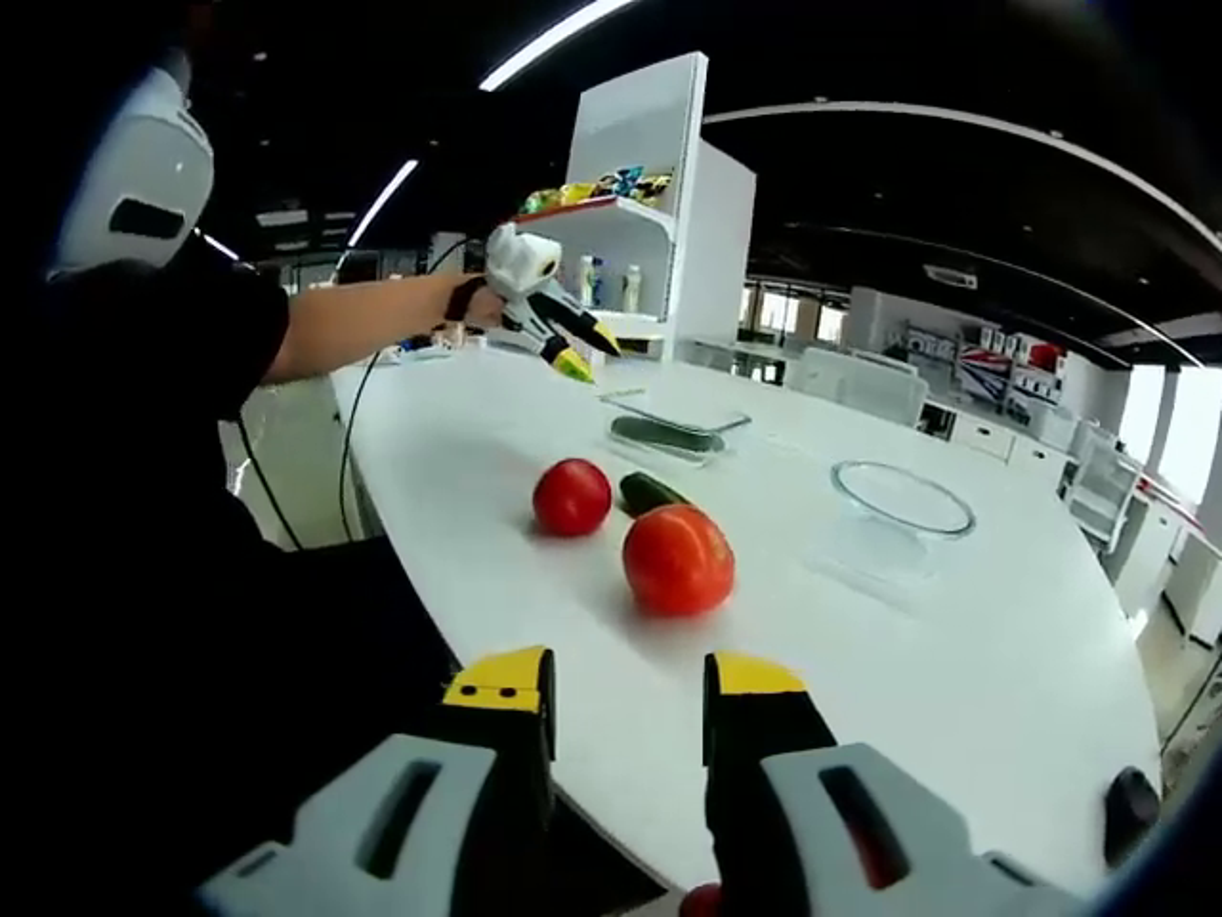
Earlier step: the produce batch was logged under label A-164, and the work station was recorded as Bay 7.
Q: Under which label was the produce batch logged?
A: Label A-164
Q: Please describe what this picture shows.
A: A gripper faces tomatoes, a cucumber and clear containers on a table in a large indoor room, while a person's arm holds a second gripper near a shelf unit.
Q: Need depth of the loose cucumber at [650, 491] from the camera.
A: About 0.386 metres
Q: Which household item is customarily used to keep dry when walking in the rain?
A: An umbrella
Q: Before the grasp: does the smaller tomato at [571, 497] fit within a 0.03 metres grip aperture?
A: No
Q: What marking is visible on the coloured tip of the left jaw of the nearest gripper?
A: Two small dark dots
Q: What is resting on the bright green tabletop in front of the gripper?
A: The tabletop is white rather than green, and tomatoes, a cucumber and clear containers rest on it.
